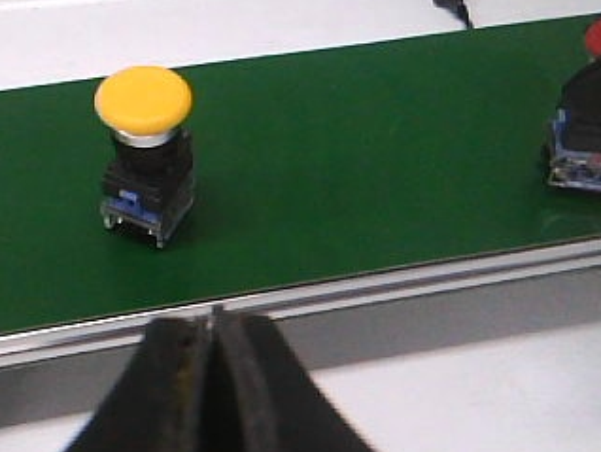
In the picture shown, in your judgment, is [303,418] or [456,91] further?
[456,91]

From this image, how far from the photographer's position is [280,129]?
0.458 metres

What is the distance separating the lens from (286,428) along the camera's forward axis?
0.089 meters

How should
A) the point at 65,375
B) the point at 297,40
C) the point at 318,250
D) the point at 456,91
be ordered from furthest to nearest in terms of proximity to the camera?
the point at 297,40 → the point at 456,91 → the point at 65,375 → the point at 318,250

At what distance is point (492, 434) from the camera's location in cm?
44.2

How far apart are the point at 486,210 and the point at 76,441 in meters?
0.365

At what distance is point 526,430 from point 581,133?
138 mm

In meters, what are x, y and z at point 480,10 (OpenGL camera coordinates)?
(0.123, 0.148, -0.642)

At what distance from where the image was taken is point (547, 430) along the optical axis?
1.463ft

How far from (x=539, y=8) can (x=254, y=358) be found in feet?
1.940

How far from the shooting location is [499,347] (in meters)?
0.472

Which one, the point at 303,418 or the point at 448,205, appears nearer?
the point at 303,418

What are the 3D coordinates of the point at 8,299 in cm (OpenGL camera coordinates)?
(-12.1, -3.1, -38.0)

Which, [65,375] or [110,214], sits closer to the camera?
[110,214]

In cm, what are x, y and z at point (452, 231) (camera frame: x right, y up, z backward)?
(6.7, -0.2, -42.3)

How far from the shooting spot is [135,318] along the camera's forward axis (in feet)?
1.259

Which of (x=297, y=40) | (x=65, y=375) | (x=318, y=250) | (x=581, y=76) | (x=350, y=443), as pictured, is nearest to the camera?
(x=350, y=443)

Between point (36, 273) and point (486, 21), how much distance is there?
376mm

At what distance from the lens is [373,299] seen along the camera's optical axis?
1.369 ft

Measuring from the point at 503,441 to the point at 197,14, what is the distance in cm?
34.0

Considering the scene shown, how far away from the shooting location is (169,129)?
1.126 feet

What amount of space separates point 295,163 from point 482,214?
89mm

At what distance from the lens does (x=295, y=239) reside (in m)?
0.414
